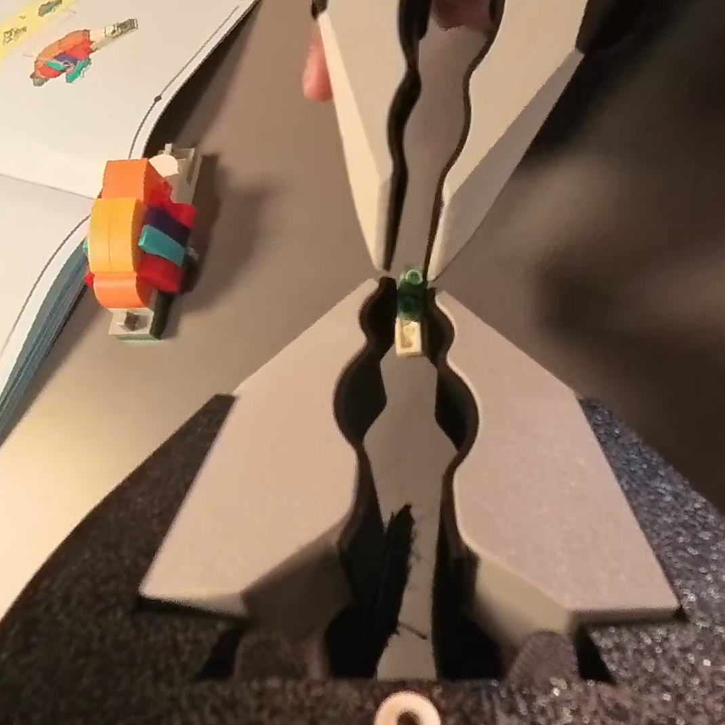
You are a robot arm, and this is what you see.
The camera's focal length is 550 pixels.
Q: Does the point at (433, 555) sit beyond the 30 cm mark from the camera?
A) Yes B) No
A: B
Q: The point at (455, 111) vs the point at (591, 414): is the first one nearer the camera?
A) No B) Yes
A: A
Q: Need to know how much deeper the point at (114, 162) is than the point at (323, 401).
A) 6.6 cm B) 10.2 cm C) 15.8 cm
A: B
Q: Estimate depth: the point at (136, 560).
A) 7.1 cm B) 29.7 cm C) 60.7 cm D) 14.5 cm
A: A
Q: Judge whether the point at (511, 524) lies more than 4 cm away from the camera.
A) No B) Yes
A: B
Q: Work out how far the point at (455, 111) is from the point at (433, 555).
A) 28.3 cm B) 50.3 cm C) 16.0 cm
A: C
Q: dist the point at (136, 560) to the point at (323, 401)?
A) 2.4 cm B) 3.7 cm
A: B
